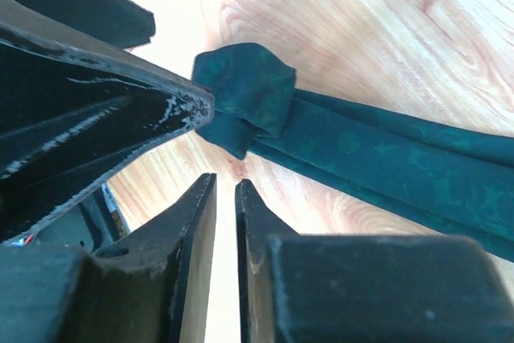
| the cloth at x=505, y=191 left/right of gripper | right |
